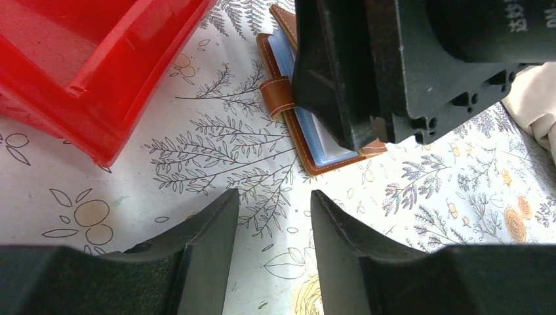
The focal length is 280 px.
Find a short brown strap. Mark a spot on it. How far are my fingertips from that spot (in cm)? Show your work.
Where the fingertips would meet: pixel (275, 196), depth ≈ 14.9 cm
Short brown strap: pixel (275, 88), depth ≈ 17.0 cm
Ahead = object depth - fingertip depth = 17.0 - 14.9 = 2.1 cm
Right of the fingertips ≈ 0.0 cm
Down from the fingertips ≈ -6.2 cm
Total distance = √(ahead² + right² + down²) = √(2.1² + 0.0² + (-6.2)²) = 6.5 cm
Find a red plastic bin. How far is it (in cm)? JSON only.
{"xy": [117, 34], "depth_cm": 10.3}
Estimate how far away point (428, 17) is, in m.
0.069
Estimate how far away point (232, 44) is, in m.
0.185
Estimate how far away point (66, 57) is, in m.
0.133
